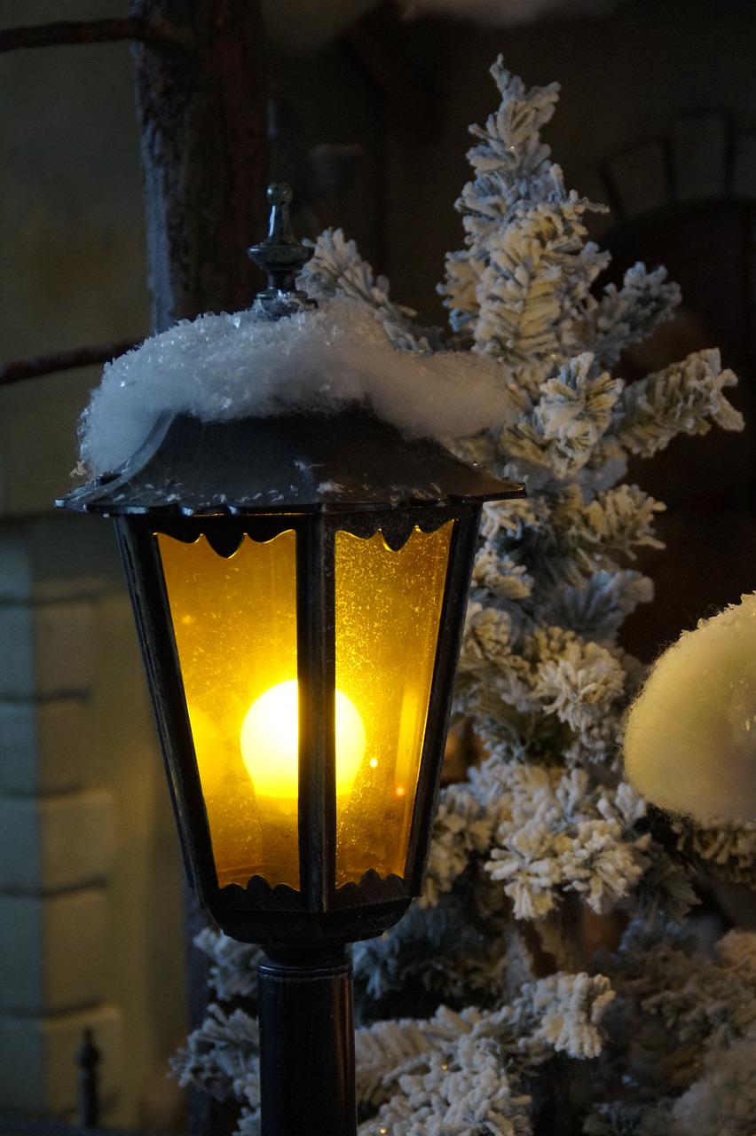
I'm about to grab the glowing light bulb. How wide is it? Answer: 2.3 inches
The lantern roof, the amber glass pane at (x=384, y=685): bigger? Answer: The lantern roof
What gripper opening do I need for the metal finial? Answer: 1.1 inches
Estimate depth: the lantern roof. Answer: 34.6 inches
Guess the length of the metal finial. Answer: 2.6 inches
Let me know the length of the snow cap at (x=287, y=377). Answer: 7.6 inches
